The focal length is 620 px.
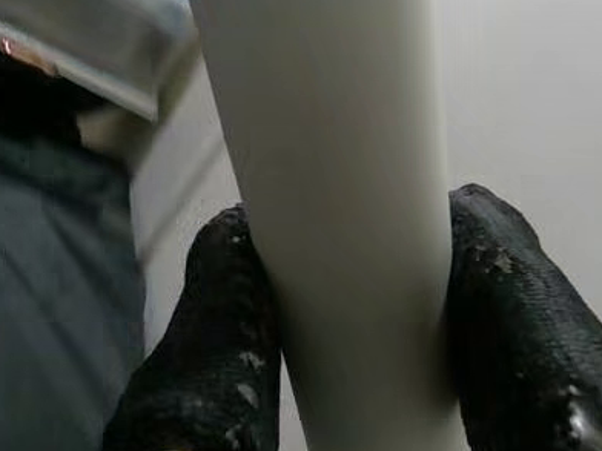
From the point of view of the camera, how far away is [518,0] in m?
0.348

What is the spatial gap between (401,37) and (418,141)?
0.012m

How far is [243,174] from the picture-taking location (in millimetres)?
75

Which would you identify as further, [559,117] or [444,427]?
[559,117]

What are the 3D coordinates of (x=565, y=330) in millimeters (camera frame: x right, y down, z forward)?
(26, 10, 61)

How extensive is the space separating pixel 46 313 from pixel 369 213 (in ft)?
1.337

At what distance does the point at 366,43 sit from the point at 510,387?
3.7 cm

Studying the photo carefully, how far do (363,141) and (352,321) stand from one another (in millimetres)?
23

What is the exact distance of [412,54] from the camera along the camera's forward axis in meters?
0.066

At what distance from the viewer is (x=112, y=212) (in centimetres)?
60.4

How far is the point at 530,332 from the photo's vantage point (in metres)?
0.063

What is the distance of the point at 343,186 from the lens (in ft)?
0.221

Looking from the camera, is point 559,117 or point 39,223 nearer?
point 559,117

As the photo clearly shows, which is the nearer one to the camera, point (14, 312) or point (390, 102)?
point (390, 102)

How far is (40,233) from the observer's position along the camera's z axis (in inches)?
19.78

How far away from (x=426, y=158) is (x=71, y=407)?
1.168 feet

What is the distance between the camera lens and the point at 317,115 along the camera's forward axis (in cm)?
6.5

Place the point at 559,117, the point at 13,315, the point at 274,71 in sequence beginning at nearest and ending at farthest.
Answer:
the point at 274,71 → the point at 559,117 → the point at 13,315

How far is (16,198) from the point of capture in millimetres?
524

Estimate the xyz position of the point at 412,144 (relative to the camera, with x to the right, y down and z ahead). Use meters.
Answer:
(0.012, -0.009, 0.068)

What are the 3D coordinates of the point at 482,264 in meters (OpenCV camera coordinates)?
(0.021, 0.004, 0.073)

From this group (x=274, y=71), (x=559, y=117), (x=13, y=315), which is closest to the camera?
(x=274, y=71)
